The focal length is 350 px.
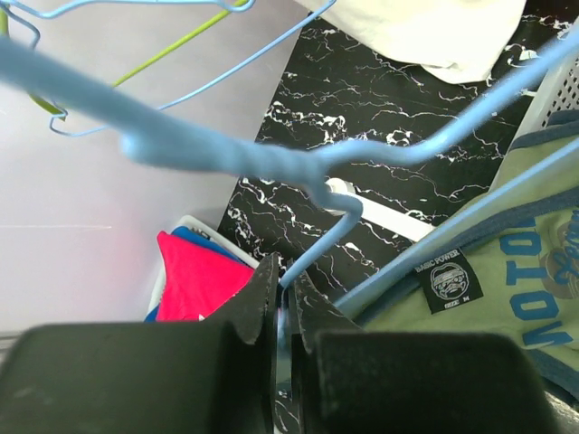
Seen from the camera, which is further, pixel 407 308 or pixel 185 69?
pixel 185 69

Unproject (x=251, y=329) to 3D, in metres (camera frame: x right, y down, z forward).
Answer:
(-0.008, 0.023, 0.074)

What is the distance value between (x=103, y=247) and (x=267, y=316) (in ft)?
2.17

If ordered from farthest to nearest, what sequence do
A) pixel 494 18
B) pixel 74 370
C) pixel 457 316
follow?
pixel 494 18, pixel 457 316, pixel 74 370

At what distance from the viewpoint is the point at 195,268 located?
0.60m

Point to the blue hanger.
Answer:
[227, 158]

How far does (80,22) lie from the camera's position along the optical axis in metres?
0.50

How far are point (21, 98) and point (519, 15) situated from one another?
679 mm

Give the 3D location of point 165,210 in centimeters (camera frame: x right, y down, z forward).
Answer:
(-25.2, -2.0, 70.7)

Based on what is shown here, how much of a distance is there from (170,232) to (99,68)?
1.084 feet

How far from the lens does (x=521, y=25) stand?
0.46m

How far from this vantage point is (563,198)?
0.25 meters

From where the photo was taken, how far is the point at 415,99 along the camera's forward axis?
0.54 metres

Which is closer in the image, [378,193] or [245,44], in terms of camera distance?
[378,193]

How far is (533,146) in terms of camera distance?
328 millimetres

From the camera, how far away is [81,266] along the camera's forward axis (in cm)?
64.0

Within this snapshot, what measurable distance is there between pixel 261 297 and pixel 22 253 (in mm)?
637

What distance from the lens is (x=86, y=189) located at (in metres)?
0.59
